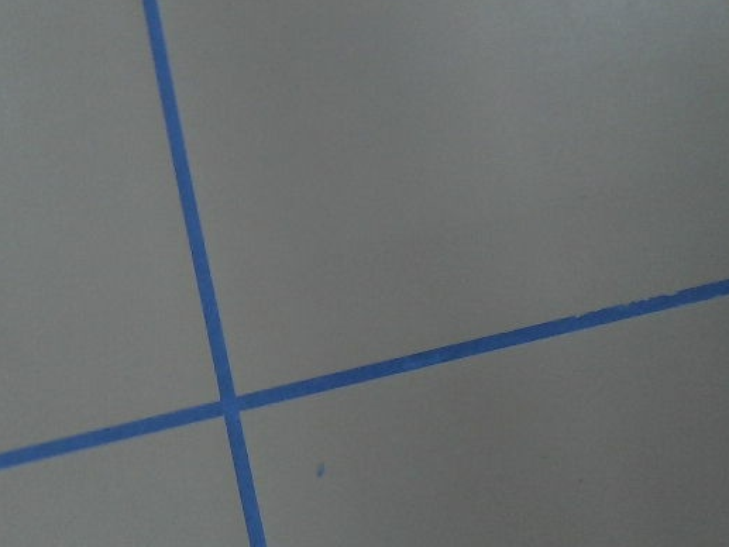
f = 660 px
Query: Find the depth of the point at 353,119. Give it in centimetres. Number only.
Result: 44.8
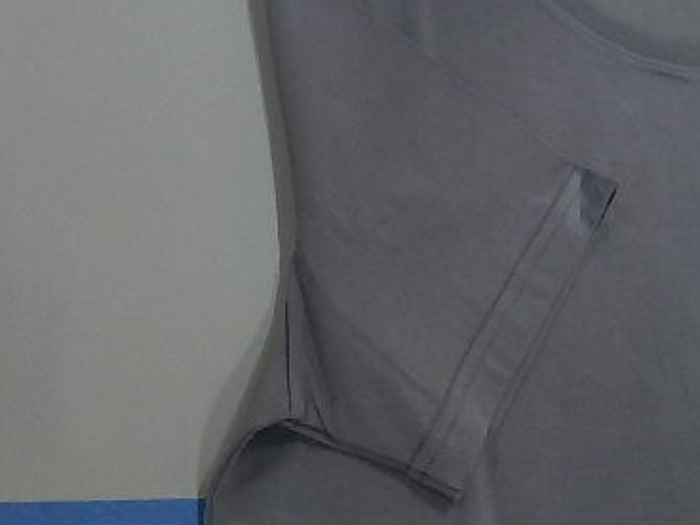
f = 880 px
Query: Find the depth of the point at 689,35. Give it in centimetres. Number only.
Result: 47.7
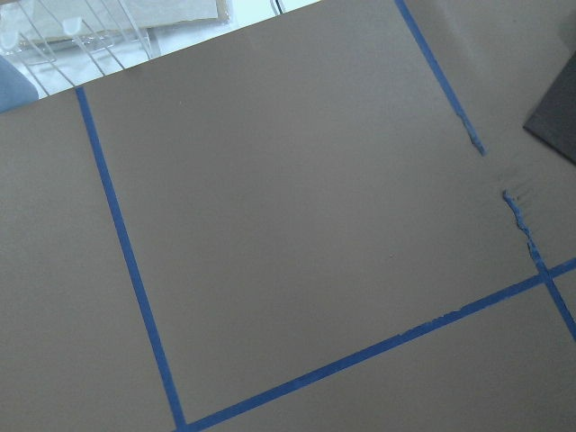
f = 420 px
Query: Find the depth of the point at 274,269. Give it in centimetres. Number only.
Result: 44.6
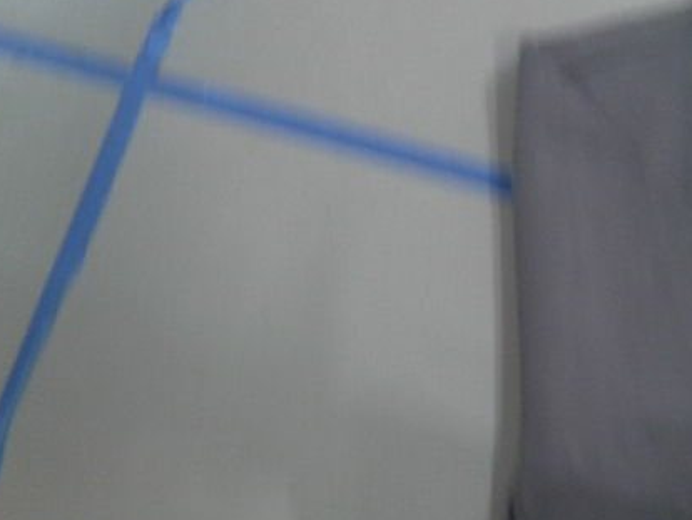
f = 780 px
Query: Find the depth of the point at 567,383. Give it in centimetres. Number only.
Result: 27.9
